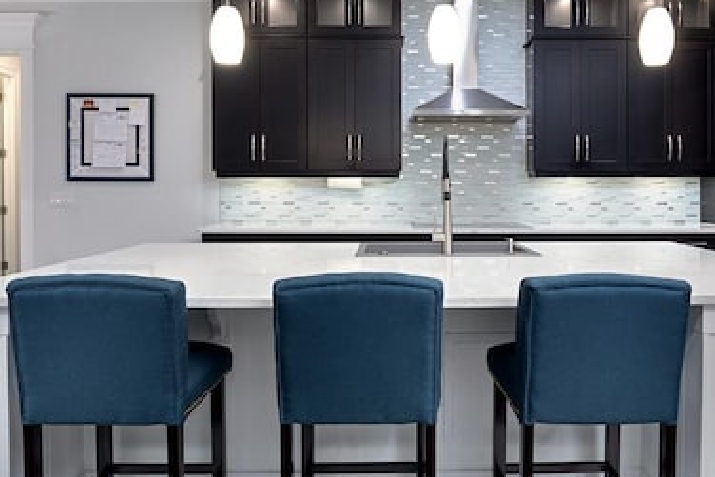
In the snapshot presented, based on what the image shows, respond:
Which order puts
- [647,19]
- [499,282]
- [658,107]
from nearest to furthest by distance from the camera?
[499,282]
[647,19]
[658,107]

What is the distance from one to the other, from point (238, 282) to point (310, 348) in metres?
0.46

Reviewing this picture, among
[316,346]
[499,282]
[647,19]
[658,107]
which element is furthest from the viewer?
[658,107]

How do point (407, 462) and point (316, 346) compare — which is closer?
point (316, 346)

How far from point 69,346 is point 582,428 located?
161cm

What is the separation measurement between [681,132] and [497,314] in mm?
3385

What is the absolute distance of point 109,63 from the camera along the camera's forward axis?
5.47 m

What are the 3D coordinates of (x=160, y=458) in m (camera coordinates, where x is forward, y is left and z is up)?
(2.47, 0.64, -0.72)

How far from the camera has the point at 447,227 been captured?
298 cm

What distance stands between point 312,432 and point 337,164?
3094mm

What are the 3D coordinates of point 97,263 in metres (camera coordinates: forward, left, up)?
(2.62, 0.90, -0.08)

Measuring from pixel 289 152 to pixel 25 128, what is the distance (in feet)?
6.54

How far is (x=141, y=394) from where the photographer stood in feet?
6.07

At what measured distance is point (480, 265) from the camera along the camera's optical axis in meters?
2.55

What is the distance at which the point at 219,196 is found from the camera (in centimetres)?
553

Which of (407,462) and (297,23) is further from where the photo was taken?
(297,23)

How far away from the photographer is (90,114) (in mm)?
5482

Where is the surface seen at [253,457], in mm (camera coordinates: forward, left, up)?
(2493, 341, -728)

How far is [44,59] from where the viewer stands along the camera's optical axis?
5498 mm

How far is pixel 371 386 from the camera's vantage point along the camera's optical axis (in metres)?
1.81

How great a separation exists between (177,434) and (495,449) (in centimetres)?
94

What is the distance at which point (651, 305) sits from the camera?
1730mm

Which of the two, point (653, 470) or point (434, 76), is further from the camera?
point (434, 76)
